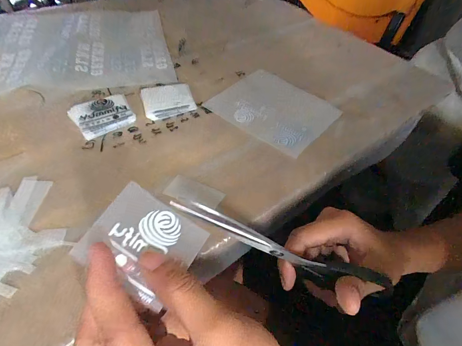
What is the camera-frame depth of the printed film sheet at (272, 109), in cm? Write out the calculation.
Edges: (203, 104), (341, 113)
True size across the line of sight ≈ 17.6 cm
Size in pixels = √((341 - 203)² + (113 - 104)²) = 138 px
Focal length ≈ 270 px
Depth = focal length · true size / size in pixels = 270 · 17.6 / 138 = 34.4 cm
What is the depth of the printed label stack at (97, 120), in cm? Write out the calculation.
Edges: (76, 125), (128, 105)
True size across the line of sight ≈ 6.5 cm
Size in pixels = √((128 - 76)² + (125 - 105)²) = 56 px
Depth = focal length · true size / size in pixels = 270 · 6.5 / 56 = 31.3 cm
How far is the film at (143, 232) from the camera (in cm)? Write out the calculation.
Edges: (103, 211), (188, 267)
True size across the line of sight ≈ 6.1 cm
Size in pixels = √((188 - 103)² + (267 - 211)²) = 102 px
Depth = focal length · true size / size in pixels = 270 · 6.1 / 102 = 16.1 cm
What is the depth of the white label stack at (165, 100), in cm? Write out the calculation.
Edges: (143, 106), (192, 94)
True size across the line of sight ≈ 6.2 cm
Size in pixels = √((192 - 143)² + (106 - 94)²) = 50 px
Depth = focal length · true size / size in pixels = 270 · 6.2 / 50 = 33.5 cm
